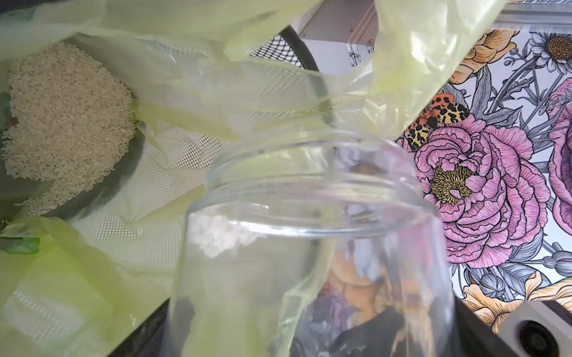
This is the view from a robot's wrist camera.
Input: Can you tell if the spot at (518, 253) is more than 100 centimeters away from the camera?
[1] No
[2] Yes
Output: [1]
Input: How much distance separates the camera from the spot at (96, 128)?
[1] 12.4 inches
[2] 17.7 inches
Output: [1]
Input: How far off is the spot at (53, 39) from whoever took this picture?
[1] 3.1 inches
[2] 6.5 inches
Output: [1]
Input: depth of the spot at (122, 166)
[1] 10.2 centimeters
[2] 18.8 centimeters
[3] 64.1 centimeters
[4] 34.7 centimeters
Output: [4]
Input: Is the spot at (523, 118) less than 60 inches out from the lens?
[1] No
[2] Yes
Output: [2]
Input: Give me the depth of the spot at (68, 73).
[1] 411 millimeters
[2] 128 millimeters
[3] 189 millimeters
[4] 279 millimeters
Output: [4]
